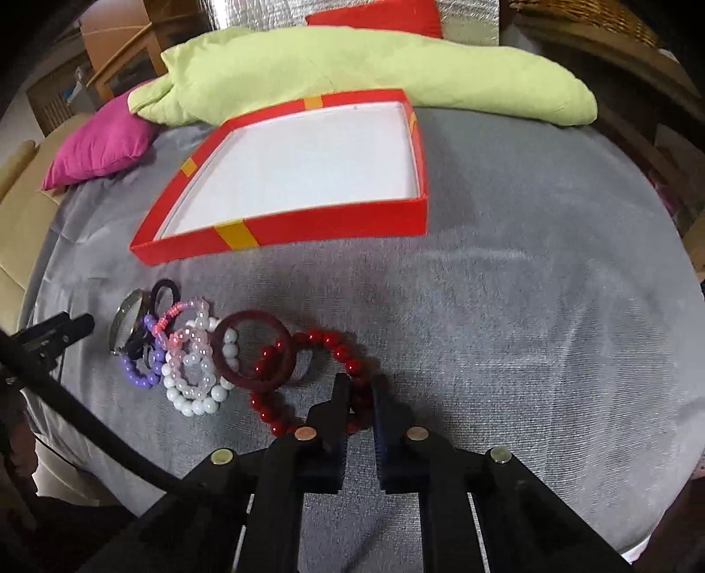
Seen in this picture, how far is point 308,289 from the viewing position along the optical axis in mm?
162

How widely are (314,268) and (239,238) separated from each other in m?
0.064

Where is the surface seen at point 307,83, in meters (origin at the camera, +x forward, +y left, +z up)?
(0.294, 0.074, 0.340)

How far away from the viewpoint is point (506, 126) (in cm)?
25.8

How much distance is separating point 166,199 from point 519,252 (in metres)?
0.343

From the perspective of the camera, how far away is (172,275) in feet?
0.638

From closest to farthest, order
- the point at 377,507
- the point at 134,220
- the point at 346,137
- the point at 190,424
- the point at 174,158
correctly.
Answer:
the point at 377,507
the point at 190,424
the point at 346,137
the point at 134,220
the point at 174,158

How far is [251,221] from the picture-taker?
16.2 cm

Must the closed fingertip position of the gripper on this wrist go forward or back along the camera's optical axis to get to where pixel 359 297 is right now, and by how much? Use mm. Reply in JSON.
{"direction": "forward", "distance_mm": 25}

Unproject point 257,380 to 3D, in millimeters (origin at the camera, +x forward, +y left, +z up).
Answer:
(127, 50, -35)

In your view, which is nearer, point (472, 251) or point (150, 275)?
point (472, 251)

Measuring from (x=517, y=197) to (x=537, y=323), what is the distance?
0.392ft

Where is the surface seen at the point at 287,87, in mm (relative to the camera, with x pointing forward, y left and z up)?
(299, 106, 341)

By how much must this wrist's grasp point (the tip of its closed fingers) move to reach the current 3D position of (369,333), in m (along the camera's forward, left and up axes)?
(0.014, -0.006, 0.024)

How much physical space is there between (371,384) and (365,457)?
3.8cm

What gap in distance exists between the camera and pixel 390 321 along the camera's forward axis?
144 millimetres

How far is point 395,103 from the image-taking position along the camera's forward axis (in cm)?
28.6

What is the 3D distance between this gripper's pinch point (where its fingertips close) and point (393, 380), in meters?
0.017

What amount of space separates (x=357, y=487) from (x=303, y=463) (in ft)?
0.200

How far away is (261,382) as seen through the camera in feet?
0.411

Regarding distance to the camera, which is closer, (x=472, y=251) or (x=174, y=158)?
(x=472, y=251)

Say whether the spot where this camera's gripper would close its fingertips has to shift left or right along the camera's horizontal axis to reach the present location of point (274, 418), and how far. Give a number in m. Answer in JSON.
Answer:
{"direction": "left", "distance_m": 0.041}

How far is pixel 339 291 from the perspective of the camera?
0.518 ft

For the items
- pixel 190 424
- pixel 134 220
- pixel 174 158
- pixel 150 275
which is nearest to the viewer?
pixel 190 424

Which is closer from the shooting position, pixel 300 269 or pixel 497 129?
pixel 300 269

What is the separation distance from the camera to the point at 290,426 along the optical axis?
0.123m

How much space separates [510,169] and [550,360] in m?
0.190
